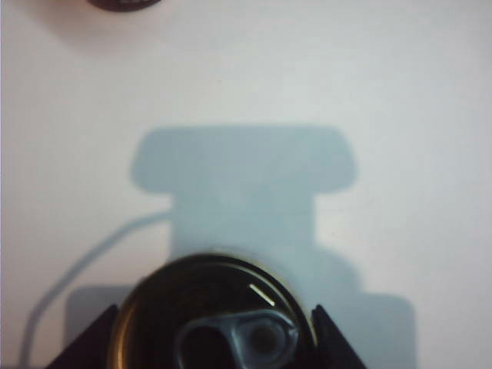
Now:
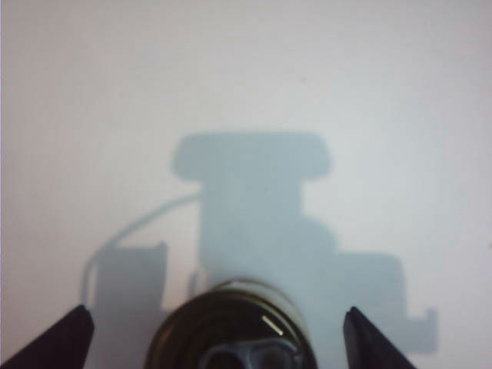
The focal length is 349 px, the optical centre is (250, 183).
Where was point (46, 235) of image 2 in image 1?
out of view
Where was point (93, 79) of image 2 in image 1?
out of view
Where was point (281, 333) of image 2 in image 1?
moved
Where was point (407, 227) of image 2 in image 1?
out of view
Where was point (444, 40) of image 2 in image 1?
out of view
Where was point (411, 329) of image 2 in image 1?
out of view
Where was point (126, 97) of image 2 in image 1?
out of view
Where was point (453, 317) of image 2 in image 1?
out of view
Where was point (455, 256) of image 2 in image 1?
out of view
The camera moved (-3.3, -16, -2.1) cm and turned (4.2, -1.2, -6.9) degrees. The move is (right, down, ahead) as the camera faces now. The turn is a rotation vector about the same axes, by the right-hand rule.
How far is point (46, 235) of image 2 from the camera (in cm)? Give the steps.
In image 1: out of view, so can't triangulate
Estimated depth: about 19.2 cm
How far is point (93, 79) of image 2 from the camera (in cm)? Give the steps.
In image 1: out of view, so can't triangulate
Estimated depth: about 20.8 cm
